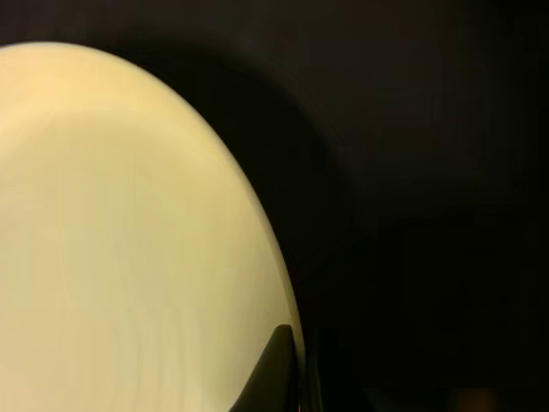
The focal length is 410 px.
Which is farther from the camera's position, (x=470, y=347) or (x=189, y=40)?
(x=189, y=40)

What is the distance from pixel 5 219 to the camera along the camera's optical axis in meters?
0.151

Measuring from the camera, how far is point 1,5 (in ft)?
0.577

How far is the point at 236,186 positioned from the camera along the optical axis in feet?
0.391

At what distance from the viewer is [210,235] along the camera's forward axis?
12.1 centimetres

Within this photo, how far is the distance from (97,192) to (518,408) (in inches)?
5.50

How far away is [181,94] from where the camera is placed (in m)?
0.144

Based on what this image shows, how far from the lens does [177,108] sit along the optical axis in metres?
0.128

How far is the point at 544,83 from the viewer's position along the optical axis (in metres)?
0.110

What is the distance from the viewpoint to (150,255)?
12.8 cm

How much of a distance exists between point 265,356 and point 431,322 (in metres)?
0.056

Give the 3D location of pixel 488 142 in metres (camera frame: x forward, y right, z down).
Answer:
(0.113, 0.061, -0.018)

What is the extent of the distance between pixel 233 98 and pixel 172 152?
0.028m

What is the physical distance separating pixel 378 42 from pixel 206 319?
0.324 feet

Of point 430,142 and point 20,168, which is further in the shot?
point 20,168

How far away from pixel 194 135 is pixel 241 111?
0.020 metres

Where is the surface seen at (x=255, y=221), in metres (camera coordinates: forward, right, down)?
(0.115, -0.005, 0.004)

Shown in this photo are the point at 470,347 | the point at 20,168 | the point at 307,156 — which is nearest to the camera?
the point at 470,347

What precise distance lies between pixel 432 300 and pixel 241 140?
77 millimetres

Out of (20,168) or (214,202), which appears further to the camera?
(20,168)

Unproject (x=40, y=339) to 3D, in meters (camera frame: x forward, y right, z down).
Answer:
(0.138, -0.078, 0.045)

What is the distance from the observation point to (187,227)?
0.124 m

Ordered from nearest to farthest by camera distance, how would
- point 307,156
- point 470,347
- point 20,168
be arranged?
point 470,347 < point 307,156 < point 20,168
